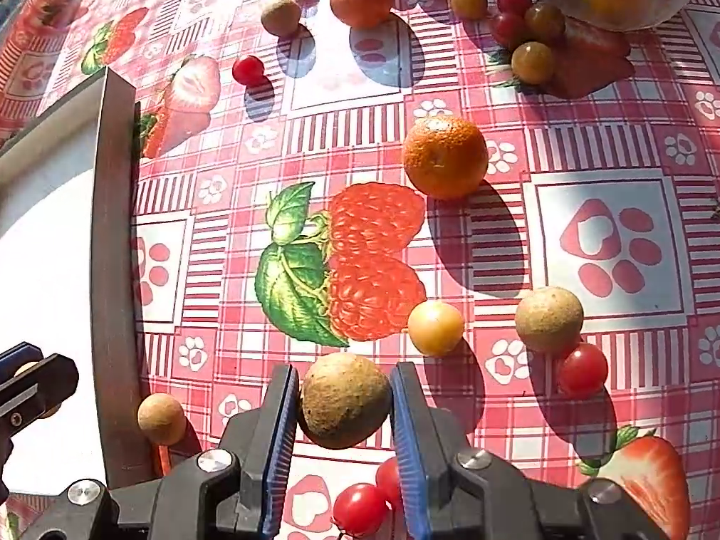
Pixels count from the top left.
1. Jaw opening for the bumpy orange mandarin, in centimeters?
3.7
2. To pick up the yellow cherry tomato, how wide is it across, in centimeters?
2.3
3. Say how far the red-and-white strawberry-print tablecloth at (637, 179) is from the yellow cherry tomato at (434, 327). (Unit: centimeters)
12.0
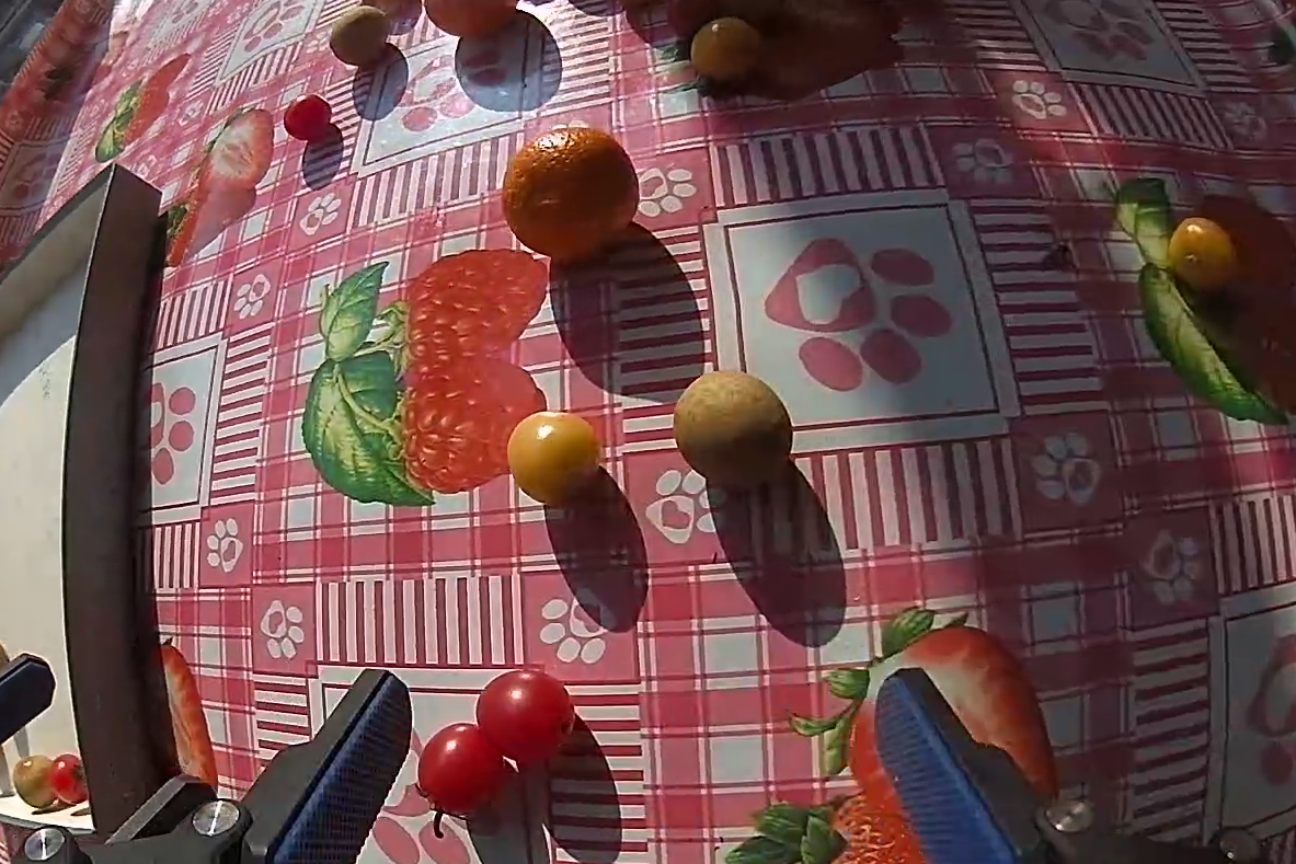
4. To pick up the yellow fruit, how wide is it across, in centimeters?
2.3
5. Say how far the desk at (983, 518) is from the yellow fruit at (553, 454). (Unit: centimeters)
10.5
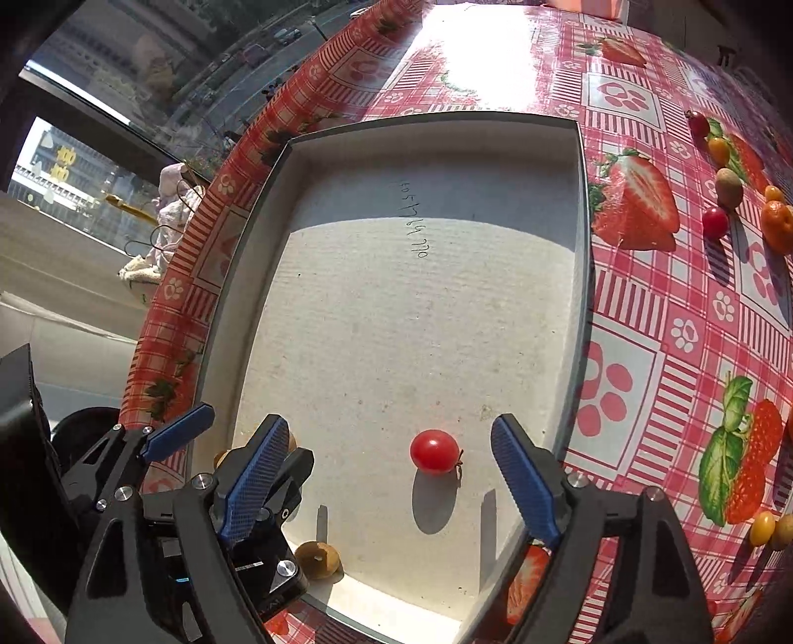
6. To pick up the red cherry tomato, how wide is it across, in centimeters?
2.2
